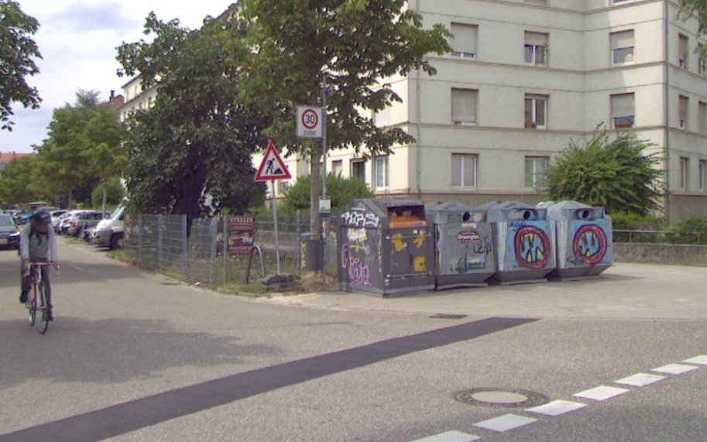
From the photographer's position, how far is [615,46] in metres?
39.8

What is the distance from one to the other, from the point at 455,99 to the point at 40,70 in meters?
20.4

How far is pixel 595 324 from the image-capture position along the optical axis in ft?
34.7

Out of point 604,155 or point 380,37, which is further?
point 604,155

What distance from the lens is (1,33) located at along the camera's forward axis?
824 inches

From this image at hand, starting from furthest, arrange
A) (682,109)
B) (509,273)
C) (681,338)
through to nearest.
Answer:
1. (682,109)
2. (509,273)
3. (681,338)

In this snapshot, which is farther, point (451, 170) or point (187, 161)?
point (451, 170)

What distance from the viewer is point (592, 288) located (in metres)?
14.9

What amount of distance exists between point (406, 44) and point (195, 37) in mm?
9522

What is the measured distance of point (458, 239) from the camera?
49.8ft

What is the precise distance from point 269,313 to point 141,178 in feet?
45.2

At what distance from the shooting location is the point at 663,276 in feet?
55.1

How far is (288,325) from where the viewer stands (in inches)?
409

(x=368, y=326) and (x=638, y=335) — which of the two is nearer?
(x=638, y=335)

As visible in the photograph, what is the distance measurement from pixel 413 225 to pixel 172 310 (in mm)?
4922

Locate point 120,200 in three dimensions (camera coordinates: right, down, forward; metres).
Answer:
(-7.86, -0.65, 25.18)

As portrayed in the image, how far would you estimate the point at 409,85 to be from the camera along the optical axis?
3543cm

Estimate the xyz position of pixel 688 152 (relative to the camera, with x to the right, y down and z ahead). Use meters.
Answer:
(16.71, -3.34, 40.67)

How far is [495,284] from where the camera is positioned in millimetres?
15604

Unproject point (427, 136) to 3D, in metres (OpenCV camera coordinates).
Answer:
(3.34, -3.76, 35.88)

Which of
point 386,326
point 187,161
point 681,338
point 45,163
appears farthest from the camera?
point 45,163

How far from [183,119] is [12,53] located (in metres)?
6.54

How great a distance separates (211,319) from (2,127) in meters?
14.9
